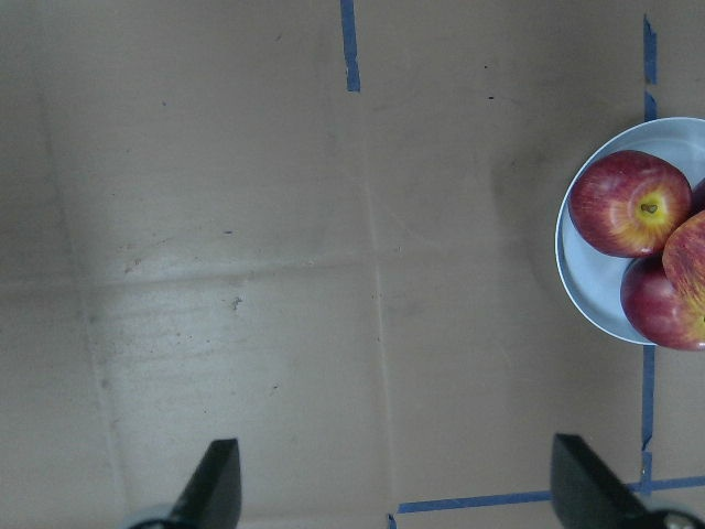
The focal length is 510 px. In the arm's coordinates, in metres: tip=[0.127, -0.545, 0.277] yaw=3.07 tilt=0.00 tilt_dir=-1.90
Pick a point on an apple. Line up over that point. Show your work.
Apple: at (630, 198)
Going straight down, the gripper lands at: (369, 297)
Offset right in the picture ≈ 0.178 m
Offset up in the picture ≈ 0.078 m
Picture right, in the arm's axes = (cos(yaw), sin(yaw)) = (cos(3.07), sin(3.07)) = (-0.997, 0.072)
Picture up, in the arm's axes = (-sin(yaw), cos(yaw)) = (-0.072, -0.997)
Move = offset right * picture right + offset up * picture up = 0.178 * (-0.997, 0.072) + 0.078 * (-0.072, -0.997) = (-0.183, -0.065) m
Target = tip + move = (0.127, -0.545) + (-0.183, -0.065) = (-0.056, -0.610) m
Length of the move = sqrt((-0.183)^2 + (-0.065)^2) = 0.194 m
Lined up before the move (within 0.02 m)? 0.194 >= 0.02, so no
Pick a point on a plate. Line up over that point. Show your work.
Plate: at (590, 274)
Going straight down, the gripper lands at: (369, 297)
Offset right in the picture ≈ 0.182 m
Offset up in the picture ≈ 0.017 m
Picture right, in the arm's axes = (cos(yaw), sin(yaw)) = (cos(3.07), sin(3.07)) = (-0.997, 0.072)
Picture up, in the arm's axes = (-sin(yaw), cos(yaw)) = (-0.072, -0.997)
Move = offset right * picture right + offset up * picture up = 0.182 * (-0.997, 0.072) + 0.017 * (-0.072, -0.997) = (-0.183, -0.004) m
Target = tip + move = (0.127, -0.545) + (-0.183, -0.004) = (-0.056, -0.549) m
Length of the move = sqrt((-0.183)^2 + (-0.004)^2) = 0.183 m
Lined up before the move (within 0.02 m)? 0.183 >= 0.02, so no
